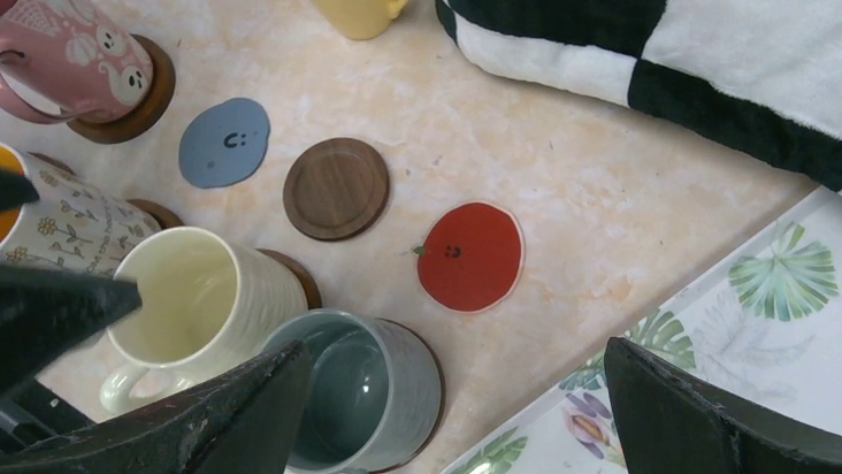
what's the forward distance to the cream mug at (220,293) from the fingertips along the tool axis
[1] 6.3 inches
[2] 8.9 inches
[1] 6.3 inches
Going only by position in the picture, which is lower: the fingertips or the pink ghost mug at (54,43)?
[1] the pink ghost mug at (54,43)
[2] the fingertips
[2] the fingertips
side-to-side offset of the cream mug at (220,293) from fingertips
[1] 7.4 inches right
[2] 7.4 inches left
[2] 7.4 inches left
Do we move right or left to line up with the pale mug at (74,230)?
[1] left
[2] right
[1] left
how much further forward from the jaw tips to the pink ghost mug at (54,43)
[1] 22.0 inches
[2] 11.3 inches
[2] 11.3 inches
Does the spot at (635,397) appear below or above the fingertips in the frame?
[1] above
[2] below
[2] below
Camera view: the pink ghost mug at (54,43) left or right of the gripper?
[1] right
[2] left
[2] left
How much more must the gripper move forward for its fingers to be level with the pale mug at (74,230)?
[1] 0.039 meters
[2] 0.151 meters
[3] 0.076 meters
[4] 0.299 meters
[2] 0.151 meters
